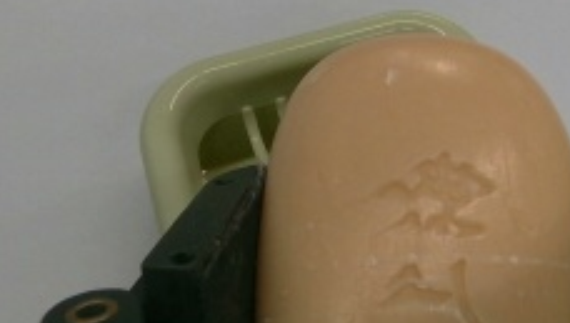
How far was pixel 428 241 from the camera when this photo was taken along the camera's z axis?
0.074 metres

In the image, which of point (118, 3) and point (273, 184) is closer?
point (273, 184)

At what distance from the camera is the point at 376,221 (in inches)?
3.02

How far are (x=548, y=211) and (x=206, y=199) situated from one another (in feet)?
0.174

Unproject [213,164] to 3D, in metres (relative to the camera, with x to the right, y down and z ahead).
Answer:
(-0.018, 0.001, 0.145)

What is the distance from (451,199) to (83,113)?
12.3 centimetres

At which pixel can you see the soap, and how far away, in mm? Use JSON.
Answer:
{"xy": [433, 274], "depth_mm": 72}

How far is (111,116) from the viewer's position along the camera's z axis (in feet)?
0.542

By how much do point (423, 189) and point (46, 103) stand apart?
12.9cm

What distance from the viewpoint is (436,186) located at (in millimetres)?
77

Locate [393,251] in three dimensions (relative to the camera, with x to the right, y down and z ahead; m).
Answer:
(0.015, 0.013, 0.074)

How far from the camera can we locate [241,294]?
81mm

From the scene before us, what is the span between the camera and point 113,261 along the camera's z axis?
144 mm

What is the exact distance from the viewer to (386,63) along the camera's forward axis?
0.296 feet

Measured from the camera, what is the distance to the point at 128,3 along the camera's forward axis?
18.6cm

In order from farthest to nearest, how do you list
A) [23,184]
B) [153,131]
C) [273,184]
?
[23,184] → [153,131] → [273,184]

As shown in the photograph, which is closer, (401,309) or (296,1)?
(401,309)

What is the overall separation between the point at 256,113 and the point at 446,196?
0.234 feet
